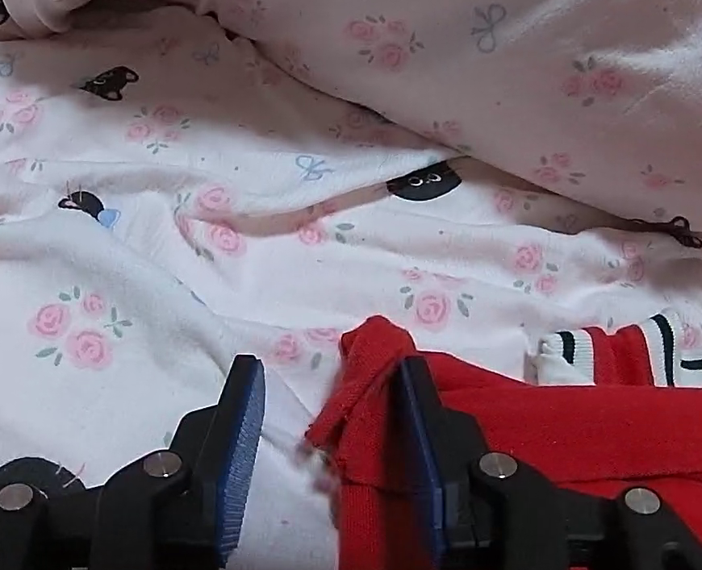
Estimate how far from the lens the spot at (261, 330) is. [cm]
13.1

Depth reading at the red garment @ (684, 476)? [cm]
11.4

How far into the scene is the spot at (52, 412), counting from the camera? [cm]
10.2

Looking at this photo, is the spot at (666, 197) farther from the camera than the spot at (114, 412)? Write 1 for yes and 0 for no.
1

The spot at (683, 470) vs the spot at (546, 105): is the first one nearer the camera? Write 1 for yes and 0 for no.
1

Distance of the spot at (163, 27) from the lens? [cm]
23.6

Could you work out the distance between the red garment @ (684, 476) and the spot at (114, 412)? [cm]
15.7

